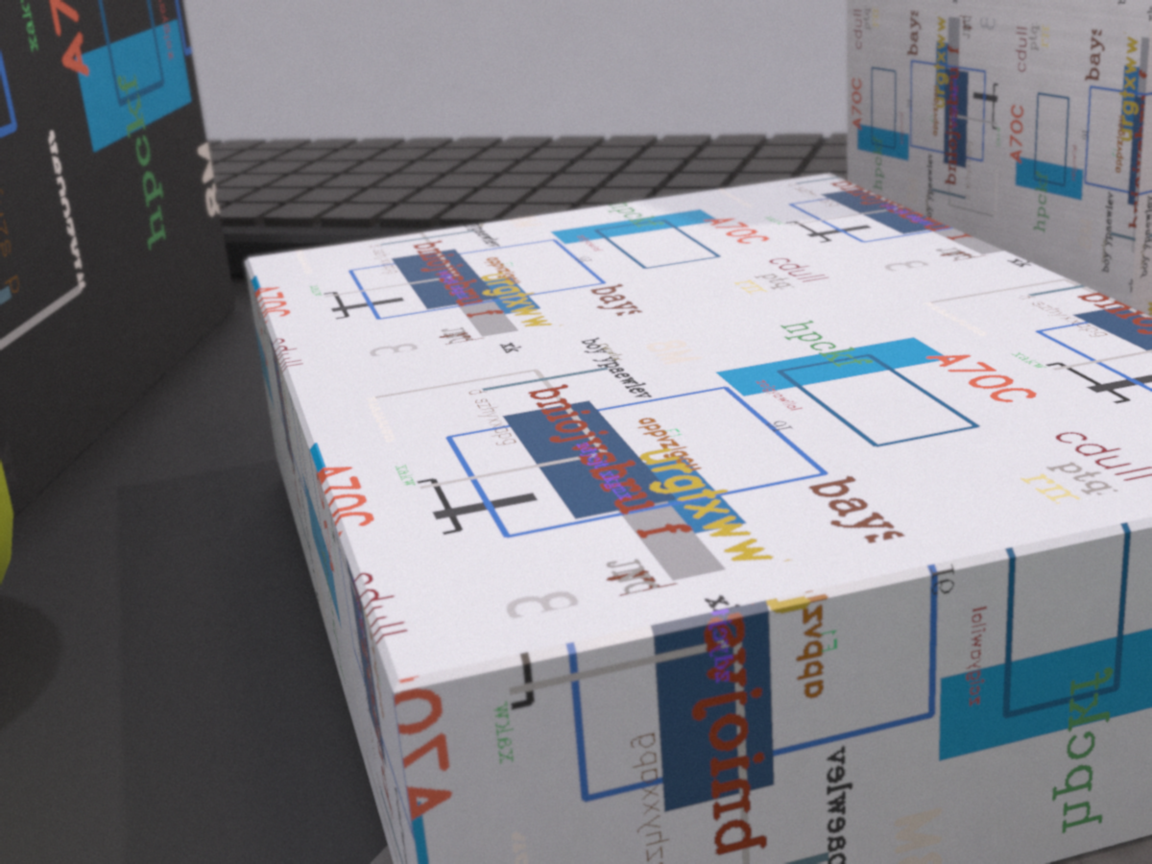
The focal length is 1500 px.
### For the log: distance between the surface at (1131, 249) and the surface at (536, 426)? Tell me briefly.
About 15.4 cm apart.

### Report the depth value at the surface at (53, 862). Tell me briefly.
Around 19.5 cm.

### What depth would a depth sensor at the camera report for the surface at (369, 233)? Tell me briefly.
The surface at (369, 233) sits about 43.1 cm away.

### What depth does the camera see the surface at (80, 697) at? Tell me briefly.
It's 23.3 cm away.

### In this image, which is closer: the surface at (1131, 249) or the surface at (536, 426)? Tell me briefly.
It looks like the surface at (536, 426) is nearer.

